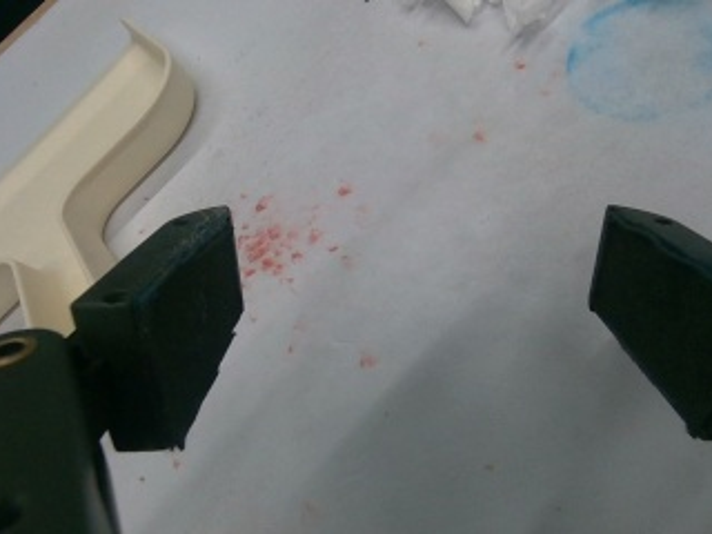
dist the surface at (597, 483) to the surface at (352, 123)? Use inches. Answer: 5.2 inches
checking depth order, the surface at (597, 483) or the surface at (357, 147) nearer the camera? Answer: the surface at (597, 483)
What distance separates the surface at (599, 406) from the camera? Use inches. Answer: 3.9 inches
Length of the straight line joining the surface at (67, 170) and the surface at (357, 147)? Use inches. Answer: 6.1 inches
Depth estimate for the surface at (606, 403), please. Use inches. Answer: 3.9 inches
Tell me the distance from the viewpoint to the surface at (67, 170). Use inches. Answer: 9.4 inches
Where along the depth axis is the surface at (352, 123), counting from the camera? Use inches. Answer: 6.7 inches
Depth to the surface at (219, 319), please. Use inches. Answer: 3.8 inches
